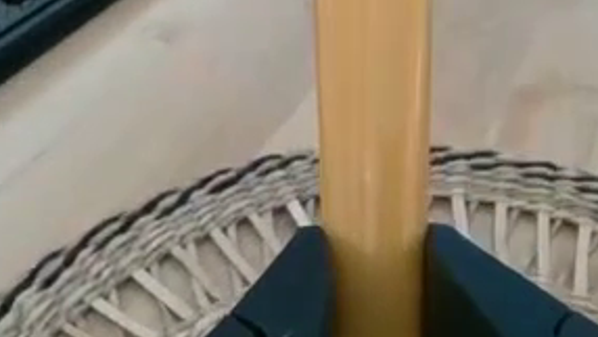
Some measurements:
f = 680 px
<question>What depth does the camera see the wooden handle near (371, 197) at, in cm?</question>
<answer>~9.6 centimetres</answer>
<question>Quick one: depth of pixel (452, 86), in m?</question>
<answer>~0.354 metres</answer>
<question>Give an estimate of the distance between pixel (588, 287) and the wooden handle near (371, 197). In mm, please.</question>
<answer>~191 millimetres</answer>
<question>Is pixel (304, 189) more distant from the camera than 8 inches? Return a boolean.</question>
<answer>True</answer>
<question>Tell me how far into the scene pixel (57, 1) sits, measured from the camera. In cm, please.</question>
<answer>~41.1 centimetres</answer>
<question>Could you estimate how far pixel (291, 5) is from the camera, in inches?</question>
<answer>~16.6 inches</answer>
